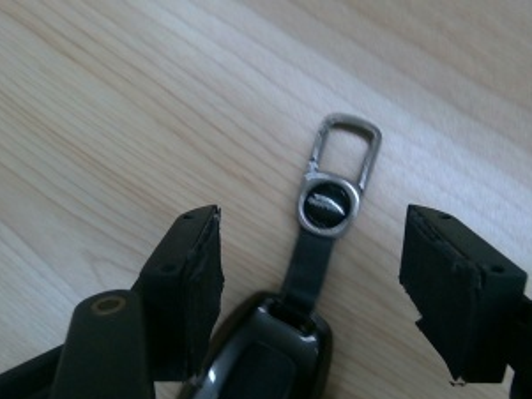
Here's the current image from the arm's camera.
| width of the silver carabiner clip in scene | 0.02 metres |
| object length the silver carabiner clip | 0.04 metres |
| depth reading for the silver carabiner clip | 0.13 metres |
